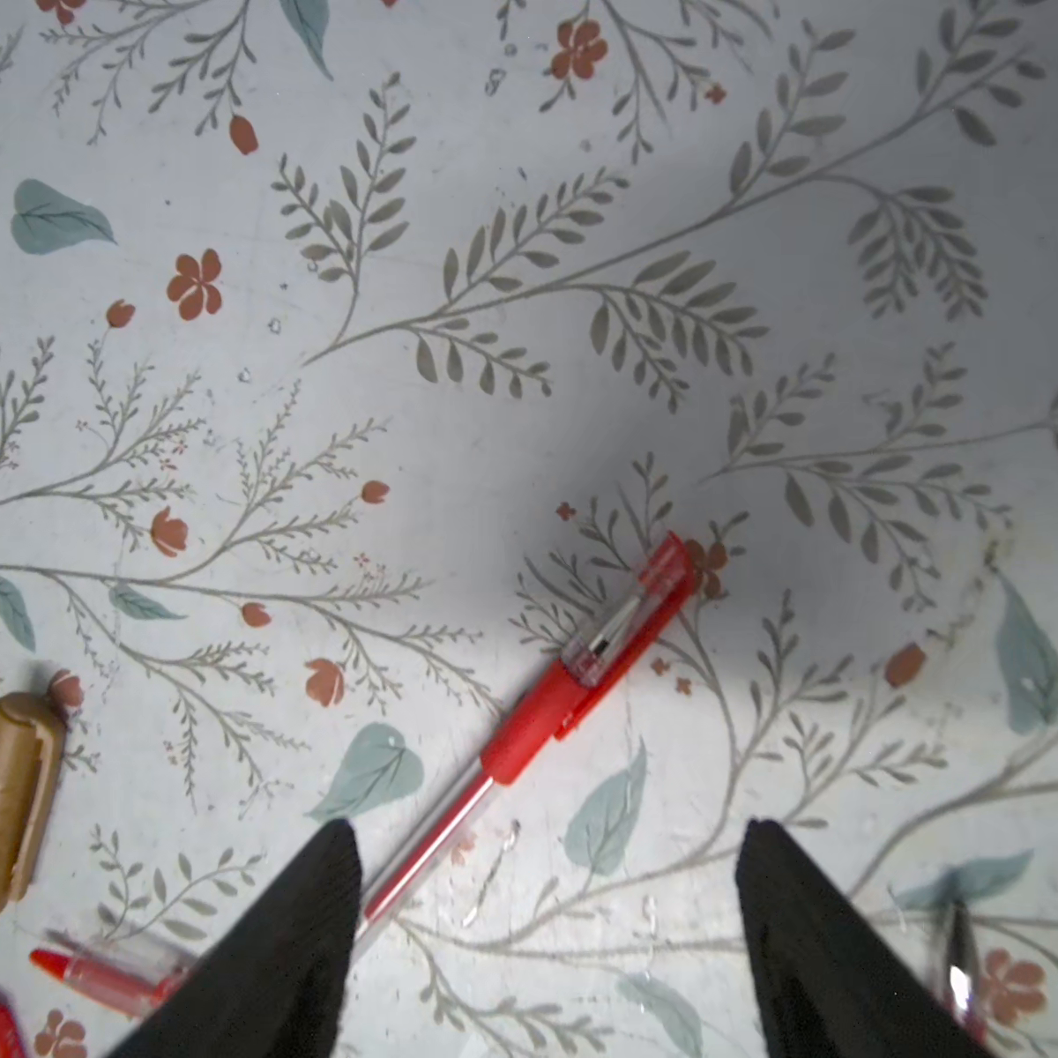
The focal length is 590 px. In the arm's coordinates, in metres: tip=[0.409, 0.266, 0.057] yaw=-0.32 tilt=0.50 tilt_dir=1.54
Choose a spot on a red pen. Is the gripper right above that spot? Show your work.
Red pen: at (605, 648)
Going straight down, the gripper lands at: (591, 752)
Gap right in the image ≈ 0.004 m
Gap up in the image ≈ 0.024 m
Image right, in the arm's axes = (cos(yaw), sin(yaw)) = (cos(-0.32), sin(-0.32)) = (0.949, -0.315)
Image up, in the arm's axes = (-sin(yaw), cos(yaw)) = (0.315, 0.949)
Move = gap right × image right + gap up × image up = 0.004 × (0.949, -0.315) + 0.024 × (0.315, 0.949) = (0.011, 0.022) m
Target = tip + move = (0.409, 0.266) + (0.011, 0.022) = (0.420, 0.288) m
Length of the move = √(0.011² + 0.022²) = 0.025 m
Lined up (within 0.02 m)? 0.025 ≥ 0.02, so no
